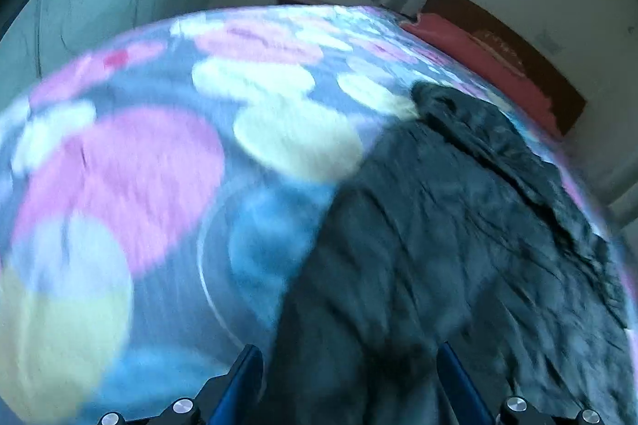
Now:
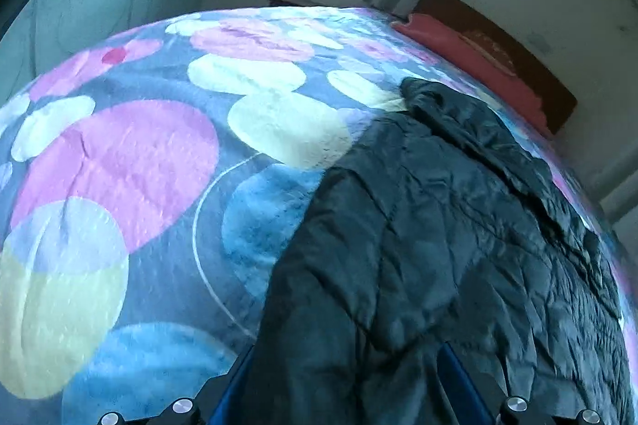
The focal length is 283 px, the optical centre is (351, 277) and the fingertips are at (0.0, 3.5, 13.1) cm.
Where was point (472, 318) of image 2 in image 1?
[483, 338]
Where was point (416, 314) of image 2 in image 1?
[428, 337]
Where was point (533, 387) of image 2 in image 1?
[540, 405]
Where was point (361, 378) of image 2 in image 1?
[372, 405]
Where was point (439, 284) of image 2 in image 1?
[450, 305]
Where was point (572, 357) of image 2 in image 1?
[580, 374]
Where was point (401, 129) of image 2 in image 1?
[414, 138]
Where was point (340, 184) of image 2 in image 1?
[351, 202]
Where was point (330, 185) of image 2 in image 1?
[341, 203]
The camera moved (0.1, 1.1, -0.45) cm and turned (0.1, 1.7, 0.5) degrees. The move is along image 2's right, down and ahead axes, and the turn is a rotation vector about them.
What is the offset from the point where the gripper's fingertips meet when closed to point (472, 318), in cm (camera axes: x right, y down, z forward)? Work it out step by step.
Match in image 1: (483, 338)
Lens distortion: too large to triangulate
Estimated depth ~ 15.1 cm
Right of the camera ~ 6.9 cm
Down from the camera ~ 2.4 cm
From the fingertips = (right, down, depth) - fingertips = (6.9, 2.4, 15.1) - (0.0, 3.5, 13.1) = (6.9, -1.1, 2.0) cm
Between the fingers? no
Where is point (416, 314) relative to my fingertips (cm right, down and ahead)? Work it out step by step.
Match in image 1: (428, 337)
Lens distortion: too large to triangulate
Estimated depth ~ 13.6 cm
Right of the camera = (x - centre x) * depth / focal length = (416 - 351) * 13.6 / 283 = 3.1 cm
Down from the camera = (y - centre y) * depth / focal length = (314 - 277) * 13.6 / 283 = 1.8 cm
From the fingertips = (right, down, depth) - fingertips = (3.1, 1.8, 13.6) - (0.0, 3.5, 13.1) = (3.1, -1.7, 0.5) cm
Between the fingers? maybe
